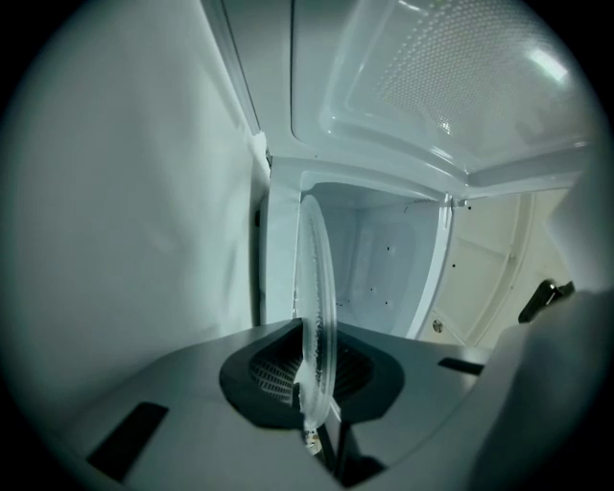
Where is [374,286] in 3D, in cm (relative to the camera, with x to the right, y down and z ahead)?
(15.7, 9.8, 32.0)

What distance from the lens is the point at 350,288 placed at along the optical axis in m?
0.400

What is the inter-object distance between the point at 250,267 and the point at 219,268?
0.201 ft

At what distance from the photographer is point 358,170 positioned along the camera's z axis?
121mm

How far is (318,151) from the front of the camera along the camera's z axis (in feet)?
0.316

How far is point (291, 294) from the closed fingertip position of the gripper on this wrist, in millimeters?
35

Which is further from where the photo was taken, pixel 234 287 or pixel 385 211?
pixel 385 211

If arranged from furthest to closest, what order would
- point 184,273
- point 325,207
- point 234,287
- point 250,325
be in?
point 325,207 → point 250,325 → point 234,287 → point 184,273

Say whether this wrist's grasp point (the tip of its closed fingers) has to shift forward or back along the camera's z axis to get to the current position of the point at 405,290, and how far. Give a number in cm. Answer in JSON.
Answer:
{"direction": "forward", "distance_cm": 8.9}

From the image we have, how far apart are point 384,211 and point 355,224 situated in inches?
4.79

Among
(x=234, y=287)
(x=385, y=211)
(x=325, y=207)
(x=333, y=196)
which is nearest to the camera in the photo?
(x=234, y=287)

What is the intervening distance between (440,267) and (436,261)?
1.4 cm

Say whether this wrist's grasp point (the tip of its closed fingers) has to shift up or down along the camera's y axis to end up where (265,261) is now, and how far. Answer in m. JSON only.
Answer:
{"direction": "up", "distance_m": 0.039}

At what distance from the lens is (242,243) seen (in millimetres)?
119

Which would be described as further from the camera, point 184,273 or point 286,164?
point 286,164

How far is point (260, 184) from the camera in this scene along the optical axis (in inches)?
5.99

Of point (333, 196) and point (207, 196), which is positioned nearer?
point (207, 196)

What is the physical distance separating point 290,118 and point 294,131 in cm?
1.1

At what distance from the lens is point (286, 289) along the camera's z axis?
0.133 meters

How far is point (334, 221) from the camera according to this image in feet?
1.268

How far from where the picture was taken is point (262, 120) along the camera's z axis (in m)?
0.064

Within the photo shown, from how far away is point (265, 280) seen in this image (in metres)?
0.131

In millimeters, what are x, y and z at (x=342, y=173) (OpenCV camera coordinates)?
(31, -66, 121)

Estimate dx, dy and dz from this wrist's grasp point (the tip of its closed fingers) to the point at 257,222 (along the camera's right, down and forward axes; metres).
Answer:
(-0.065, -0.078, 0.044)

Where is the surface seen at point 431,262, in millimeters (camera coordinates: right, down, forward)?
(156, 21, 151)

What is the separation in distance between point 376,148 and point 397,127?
0.020 meters

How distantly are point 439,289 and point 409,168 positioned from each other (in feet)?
0.568
